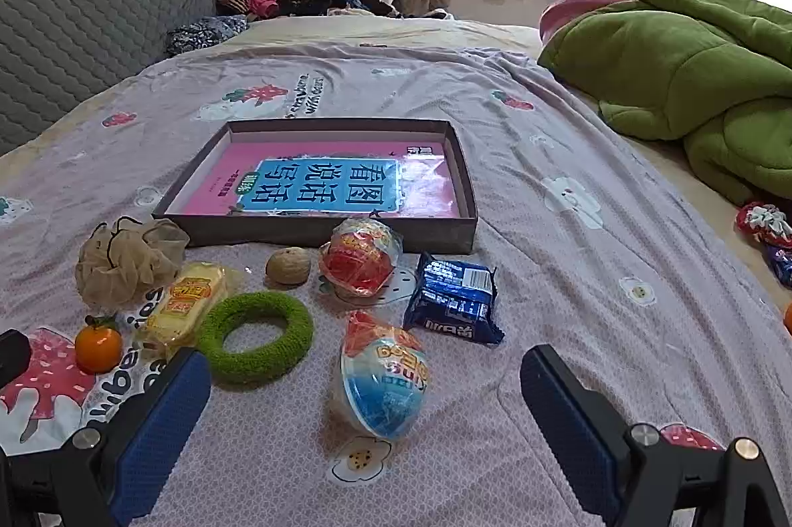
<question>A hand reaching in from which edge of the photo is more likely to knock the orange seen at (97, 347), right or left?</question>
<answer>Left</answer>
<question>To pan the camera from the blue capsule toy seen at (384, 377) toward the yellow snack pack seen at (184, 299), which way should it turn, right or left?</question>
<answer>Left</answer>
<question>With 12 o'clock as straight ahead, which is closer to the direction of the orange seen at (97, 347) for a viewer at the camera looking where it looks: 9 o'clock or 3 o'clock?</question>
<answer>9 o'clock</answer>
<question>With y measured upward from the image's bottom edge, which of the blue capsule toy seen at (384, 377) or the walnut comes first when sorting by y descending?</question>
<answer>The walnut</answer>
